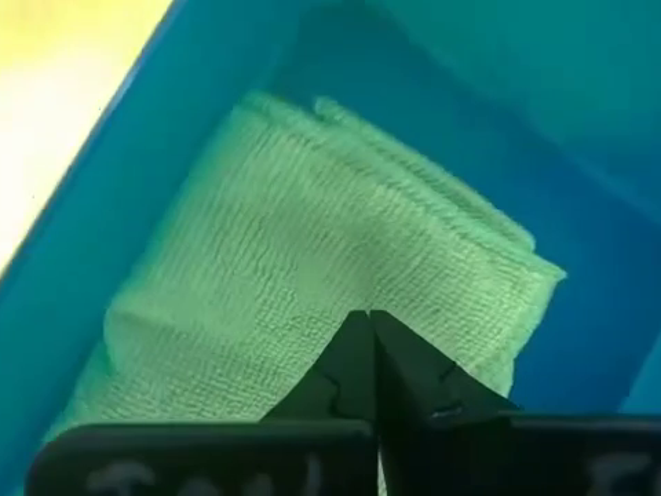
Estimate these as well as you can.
Taking depth into account, the folded pale-green microfiber towel near (321, 276) and point (610, 210) are 100 mm apart.
Taking point (119, 138) as the reference, the teal bin near (541, 124) is farther away by 56 mm.
The straight-line distance between point (412, 185) and point (342, 276) is 34 mm.
